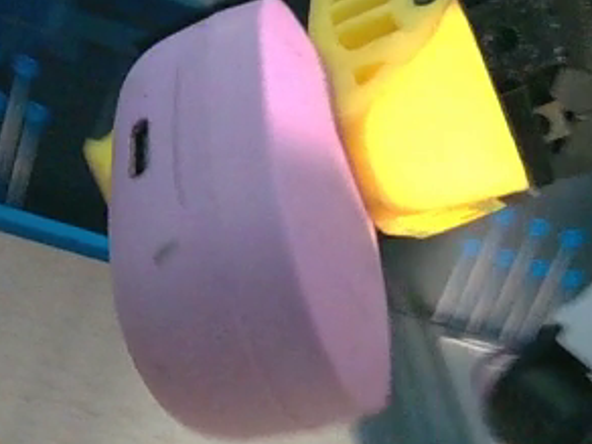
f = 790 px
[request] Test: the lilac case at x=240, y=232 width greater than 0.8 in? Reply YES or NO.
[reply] YES.
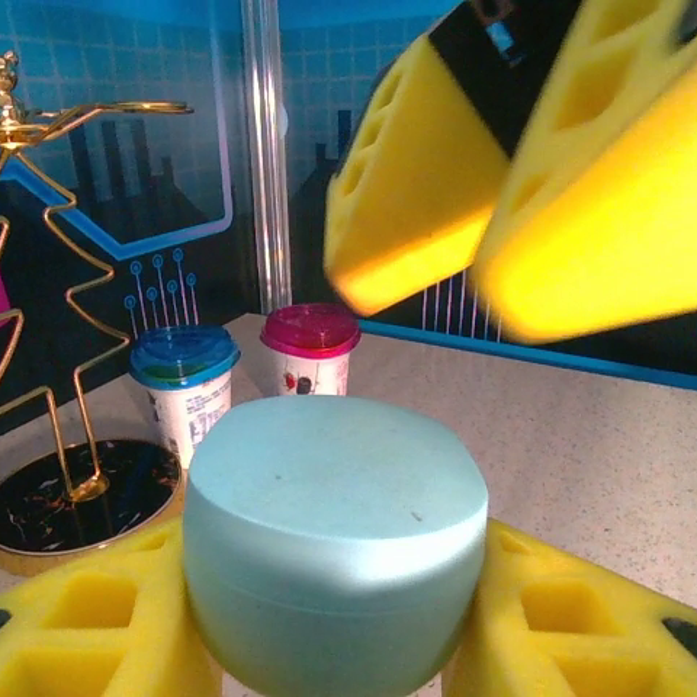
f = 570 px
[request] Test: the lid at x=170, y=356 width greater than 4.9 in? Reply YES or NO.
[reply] NO.
